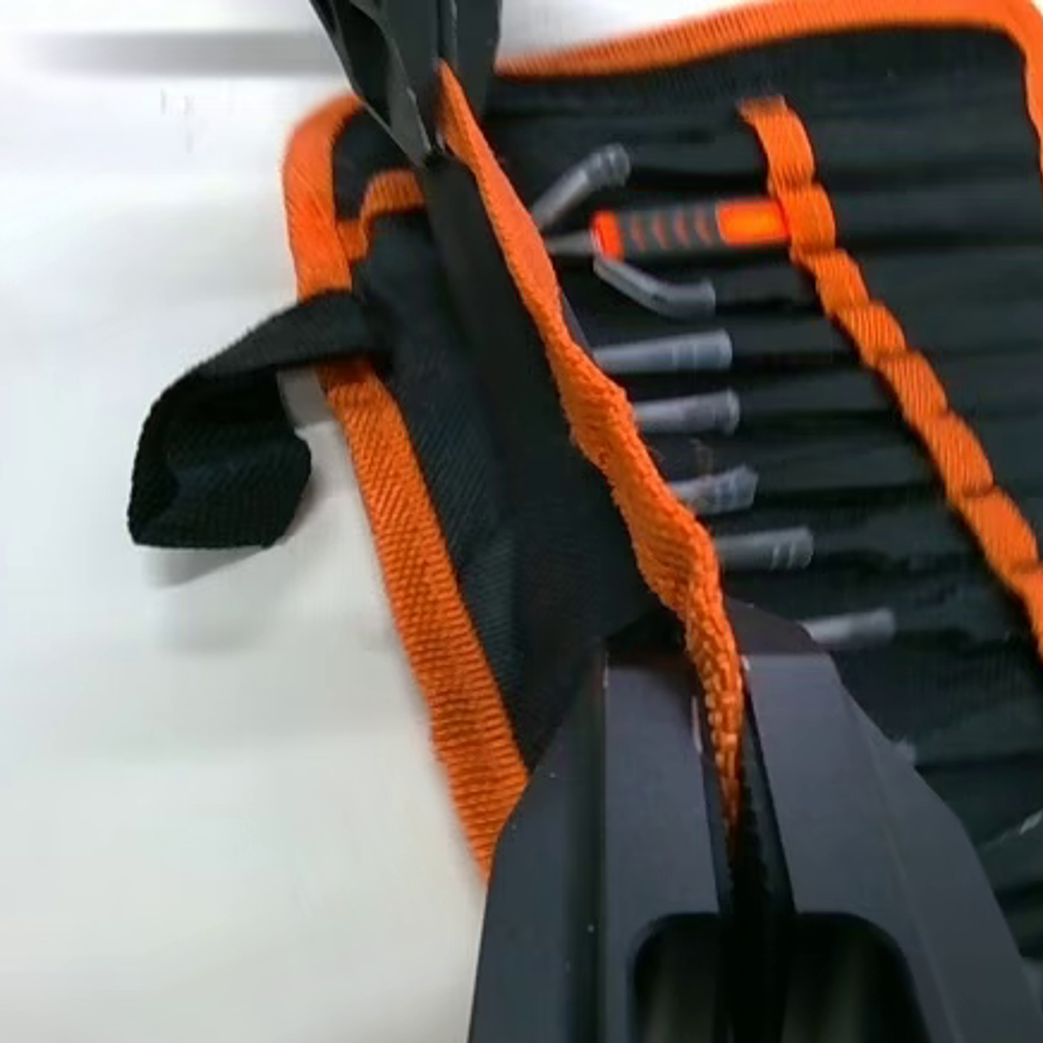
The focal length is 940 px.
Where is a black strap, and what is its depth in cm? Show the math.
Pixel: (221, 467)
Edge pixels: (175, 383), (308, 450)
Apparent span = √((308 - 175)² + (450 - 383)²) = 149 px
True span ≈ 2.0 cm
Distance from the camera = focal length · true span / apparent span = 940 · 2.0 / 149 = 12.6 cm
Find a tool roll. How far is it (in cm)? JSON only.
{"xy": [752, 321], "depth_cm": 16.6}
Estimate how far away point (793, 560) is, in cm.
14.0
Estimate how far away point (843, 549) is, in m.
0.14
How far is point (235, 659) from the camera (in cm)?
12.0
